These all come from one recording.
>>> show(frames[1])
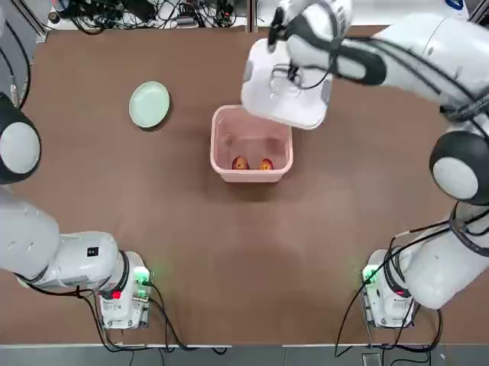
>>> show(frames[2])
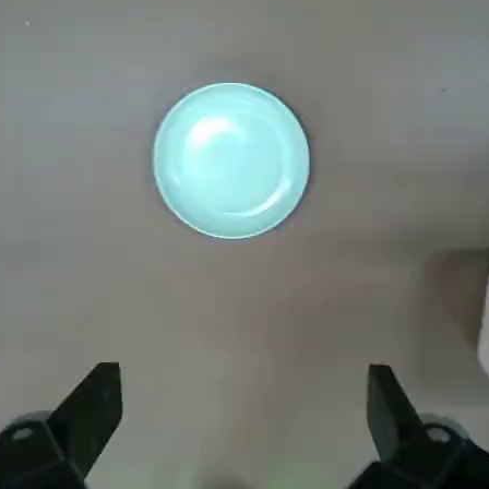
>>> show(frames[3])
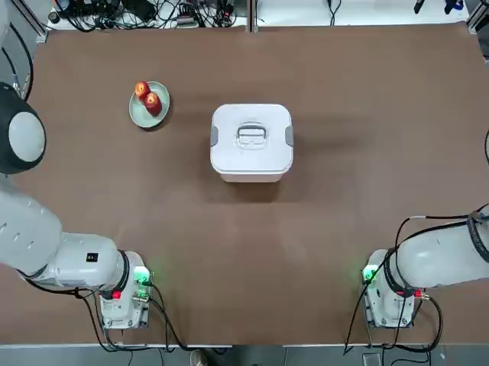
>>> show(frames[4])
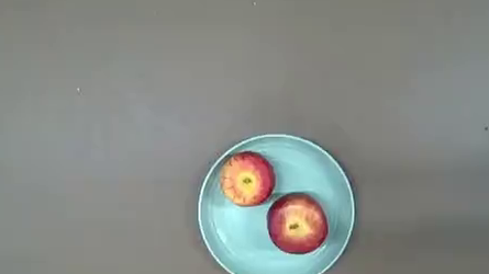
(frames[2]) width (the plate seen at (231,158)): 8.0 inches
